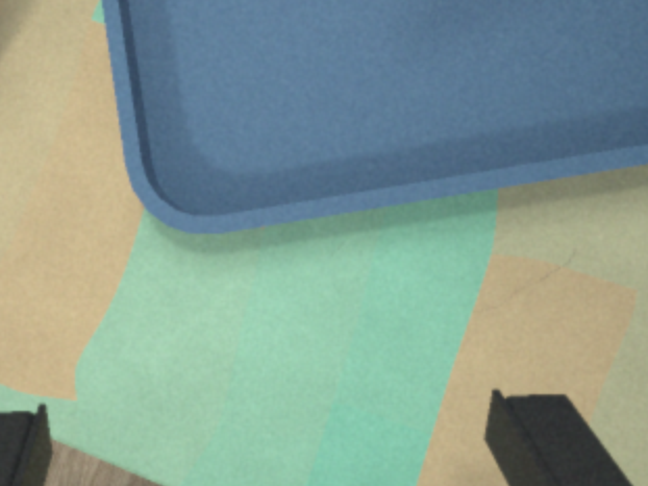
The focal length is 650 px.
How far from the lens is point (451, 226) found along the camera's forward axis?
20.2 cm

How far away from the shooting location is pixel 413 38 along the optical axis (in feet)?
0.643

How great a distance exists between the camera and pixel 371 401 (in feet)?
0.668

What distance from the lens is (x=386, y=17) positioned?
0.195 meters

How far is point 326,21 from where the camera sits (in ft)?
0.640

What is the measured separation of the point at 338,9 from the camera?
19.5 centimetres

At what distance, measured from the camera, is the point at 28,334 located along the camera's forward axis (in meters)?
0.201

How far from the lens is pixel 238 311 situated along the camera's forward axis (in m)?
0.202
